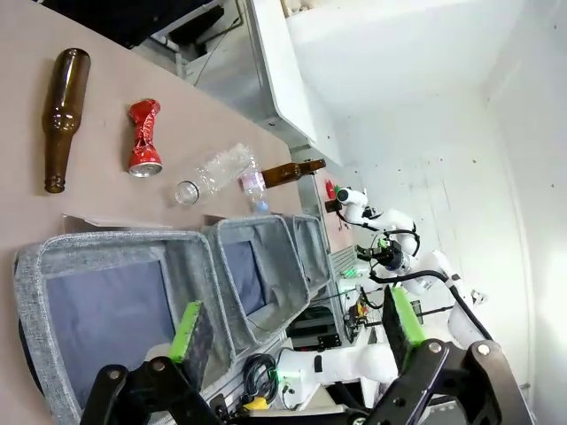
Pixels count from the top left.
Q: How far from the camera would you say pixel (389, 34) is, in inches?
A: 79 in from the camera.
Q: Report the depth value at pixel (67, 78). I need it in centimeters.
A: Estimated at 30 cm.
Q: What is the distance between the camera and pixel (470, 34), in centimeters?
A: 192 cm from the camera.
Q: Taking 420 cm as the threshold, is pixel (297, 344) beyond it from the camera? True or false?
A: false
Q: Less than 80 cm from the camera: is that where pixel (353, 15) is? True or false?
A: false
